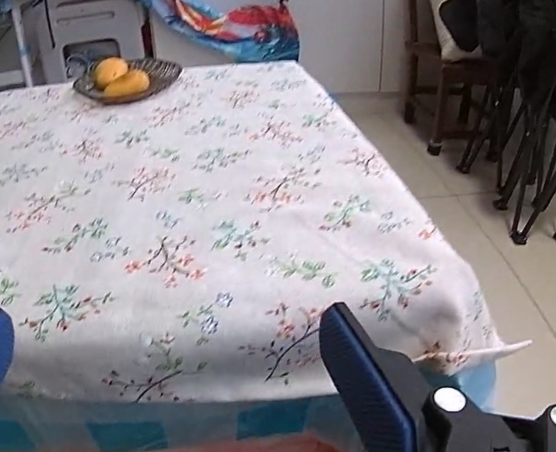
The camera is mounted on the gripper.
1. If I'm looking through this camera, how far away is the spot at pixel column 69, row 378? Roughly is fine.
Roughly 0.23 metres
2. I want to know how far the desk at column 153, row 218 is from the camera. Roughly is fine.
Roughly 0.32 metres
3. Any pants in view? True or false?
False
